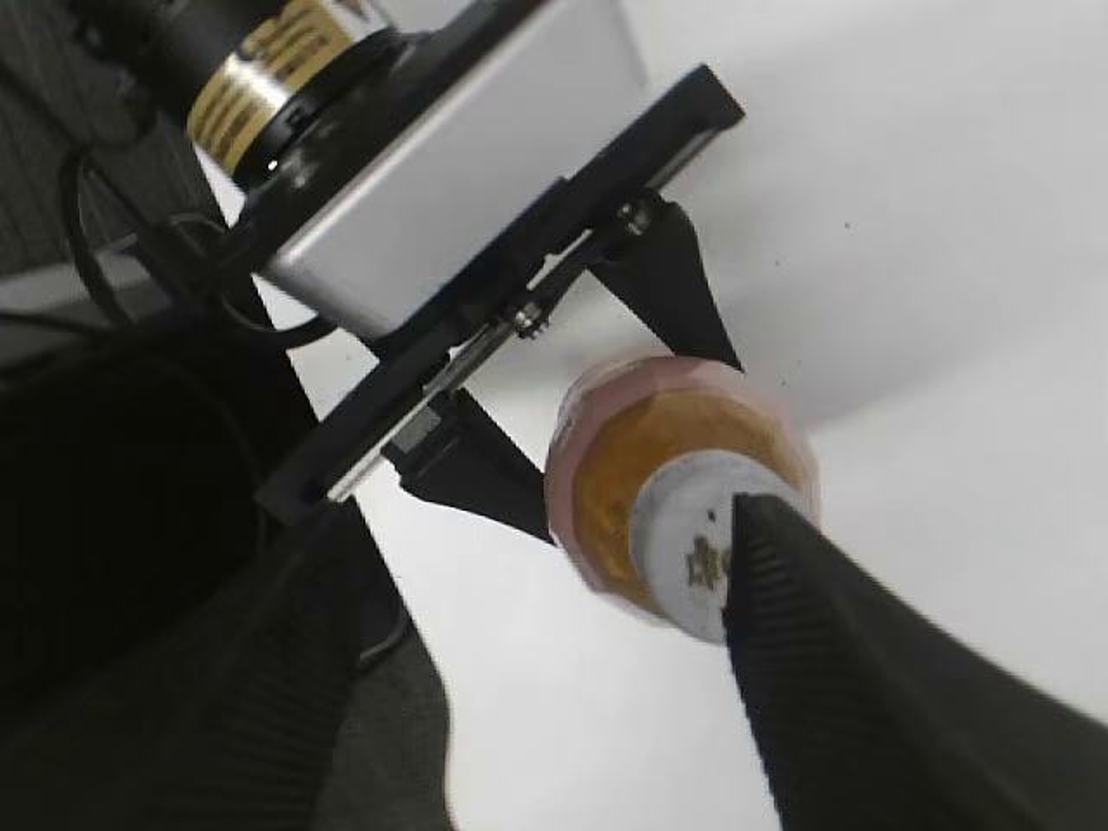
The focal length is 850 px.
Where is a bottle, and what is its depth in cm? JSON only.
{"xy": [663, 437], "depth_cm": 17.1}
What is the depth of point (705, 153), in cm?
34.8
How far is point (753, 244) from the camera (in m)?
0.35
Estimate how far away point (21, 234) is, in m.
1.13
